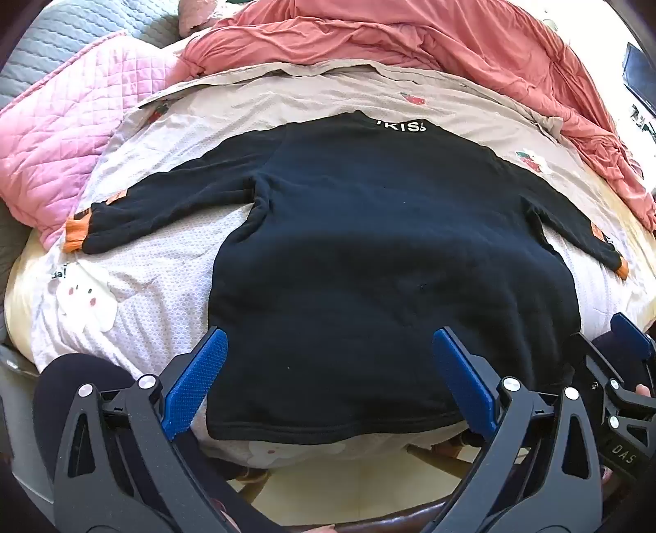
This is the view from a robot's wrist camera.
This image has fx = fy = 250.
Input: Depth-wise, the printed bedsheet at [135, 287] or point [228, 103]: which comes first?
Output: Looks like the printed bedsheet at [135, 287].
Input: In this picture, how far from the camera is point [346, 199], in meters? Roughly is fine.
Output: I'd say 0.27 m.
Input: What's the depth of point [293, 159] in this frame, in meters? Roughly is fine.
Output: The depth is 0.31 m.
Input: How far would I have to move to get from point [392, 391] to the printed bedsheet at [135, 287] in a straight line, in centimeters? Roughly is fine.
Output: 27 cm
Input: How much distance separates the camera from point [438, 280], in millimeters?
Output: About 218 mm.
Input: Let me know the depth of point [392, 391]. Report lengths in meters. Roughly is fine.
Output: Its depth is about 0.18 m.
